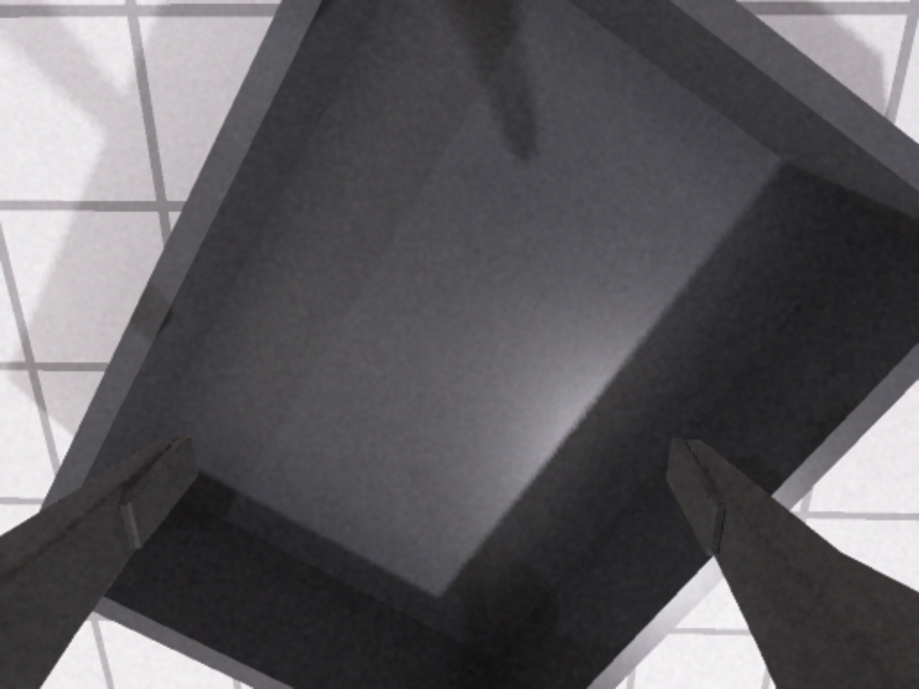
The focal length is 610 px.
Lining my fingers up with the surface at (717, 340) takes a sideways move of 0.08 m to the right.
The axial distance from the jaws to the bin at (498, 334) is 0.07 m.
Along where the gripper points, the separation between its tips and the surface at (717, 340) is 0.07 m.
